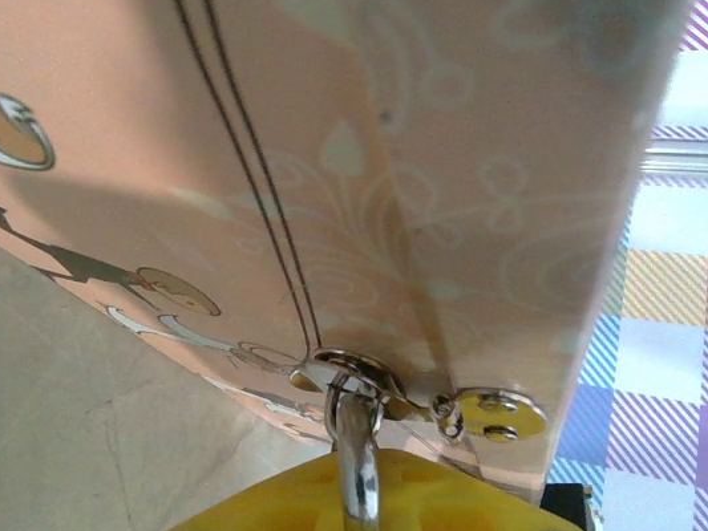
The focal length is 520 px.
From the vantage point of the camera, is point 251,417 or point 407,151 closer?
point 407,151

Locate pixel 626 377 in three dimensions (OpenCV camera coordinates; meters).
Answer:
(0.317, 0.131, 0.595)

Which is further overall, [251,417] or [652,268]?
[652,268]

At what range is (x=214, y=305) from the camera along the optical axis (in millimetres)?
87

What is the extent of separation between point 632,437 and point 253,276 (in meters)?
0.628

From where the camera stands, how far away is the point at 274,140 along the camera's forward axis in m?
0.047

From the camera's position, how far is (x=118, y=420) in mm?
109

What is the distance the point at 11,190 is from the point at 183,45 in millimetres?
43

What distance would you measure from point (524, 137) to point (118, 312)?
0.085 meters

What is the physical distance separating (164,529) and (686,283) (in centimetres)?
65.6

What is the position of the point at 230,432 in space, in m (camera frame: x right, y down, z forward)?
(-0.036, 0.048, 0.149)

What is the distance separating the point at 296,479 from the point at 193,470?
0.230ft

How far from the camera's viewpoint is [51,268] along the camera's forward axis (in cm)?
8.7

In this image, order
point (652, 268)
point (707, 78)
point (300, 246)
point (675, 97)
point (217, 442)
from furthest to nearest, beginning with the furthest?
point (652, 268)
point (675, 97)
point (707, 78)
point (217, 442)
point (300, 246)

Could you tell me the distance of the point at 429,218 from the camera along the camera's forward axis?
0.164 ft

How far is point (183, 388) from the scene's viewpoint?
0.127 m

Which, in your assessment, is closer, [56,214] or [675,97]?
[56,214]

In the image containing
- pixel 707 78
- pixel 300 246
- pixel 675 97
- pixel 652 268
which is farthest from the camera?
pixel 652 268

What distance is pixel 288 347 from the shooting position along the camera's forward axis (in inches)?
3.66

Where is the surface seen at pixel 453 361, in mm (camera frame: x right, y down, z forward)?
(14, 14, 75)

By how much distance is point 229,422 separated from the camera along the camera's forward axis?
14.7cm

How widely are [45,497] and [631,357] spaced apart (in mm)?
637

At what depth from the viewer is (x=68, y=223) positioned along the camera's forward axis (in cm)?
7.3
